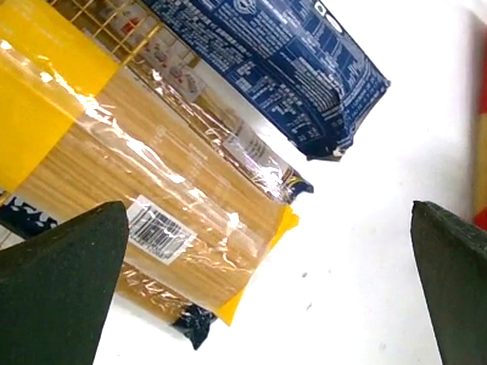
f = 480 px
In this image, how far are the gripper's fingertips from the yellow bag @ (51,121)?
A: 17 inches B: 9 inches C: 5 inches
C: 5 inches
